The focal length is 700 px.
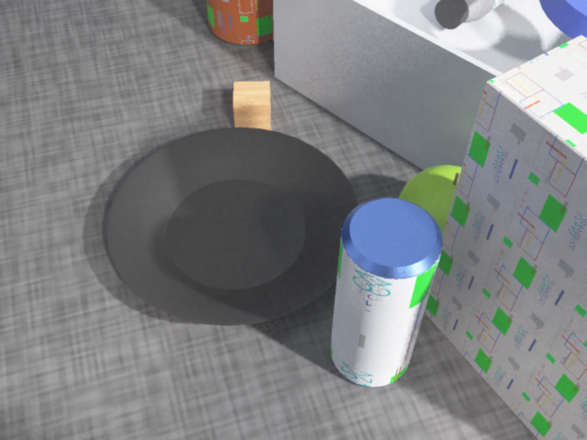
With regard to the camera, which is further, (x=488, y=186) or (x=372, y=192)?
(x=372, y=192)

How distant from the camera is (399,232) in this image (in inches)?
14.19

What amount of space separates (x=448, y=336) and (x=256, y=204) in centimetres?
17.7

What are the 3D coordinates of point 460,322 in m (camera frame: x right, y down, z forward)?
(0.108, 0.066, 0.446)

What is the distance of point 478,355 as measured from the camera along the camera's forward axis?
44.6 centimetres

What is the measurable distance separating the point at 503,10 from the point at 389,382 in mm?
433

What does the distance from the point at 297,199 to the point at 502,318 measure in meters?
0.20

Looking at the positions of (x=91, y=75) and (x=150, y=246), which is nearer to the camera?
(x=150, y=246)

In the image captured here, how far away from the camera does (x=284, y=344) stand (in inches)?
18.50

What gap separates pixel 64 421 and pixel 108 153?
0.23 metres

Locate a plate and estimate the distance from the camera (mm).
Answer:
(230,225), 527 mm

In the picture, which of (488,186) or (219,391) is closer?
(488,186)

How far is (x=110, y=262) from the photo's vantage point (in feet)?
1.68

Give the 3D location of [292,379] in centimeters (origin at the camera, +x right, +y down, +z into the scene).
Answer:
(-0.1, 10.4, 45.4)

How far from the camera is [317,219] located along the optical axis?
1.726 feet

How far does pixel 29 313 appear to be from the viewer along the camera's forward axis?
484 mm

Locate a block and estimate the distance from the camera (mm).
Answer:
(252, 104), 573 mm

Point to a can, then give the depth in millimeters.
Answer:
[382, 288], 356 millimeters

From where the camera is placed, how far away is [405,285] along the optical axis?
0.35 meters

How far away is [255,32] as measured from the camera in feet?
2.14
